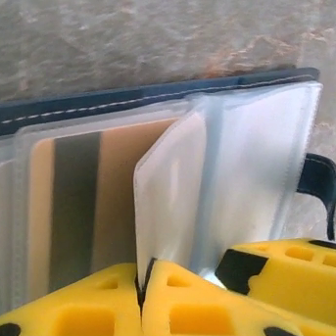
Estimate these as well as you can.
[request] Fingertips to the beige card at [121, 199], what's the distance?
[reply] Looks like 0.8 inches.
